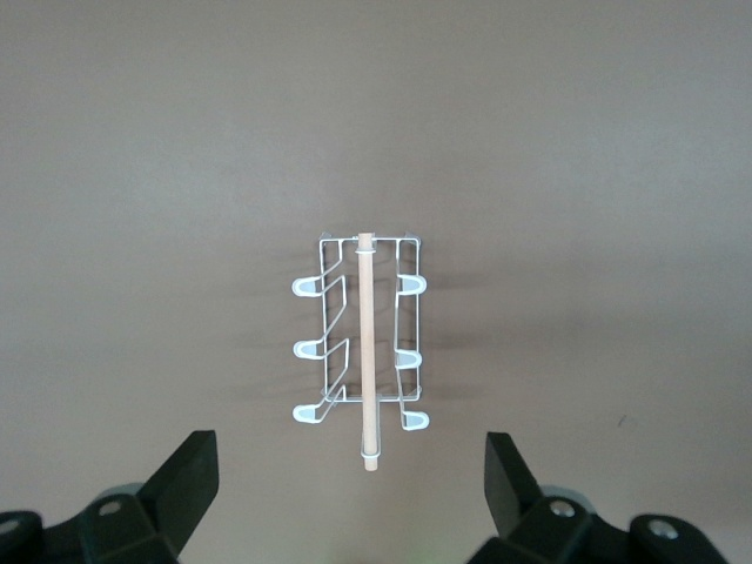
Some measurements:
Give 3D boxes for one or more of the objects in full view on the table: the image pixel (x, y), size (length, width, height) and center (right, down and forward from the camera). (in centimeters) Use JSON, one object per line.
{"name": "white wire rack", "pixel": [328, 286], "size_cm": [24.9, 14.9, 17.5], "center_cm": [-1.1, 7.4, 54.6]}

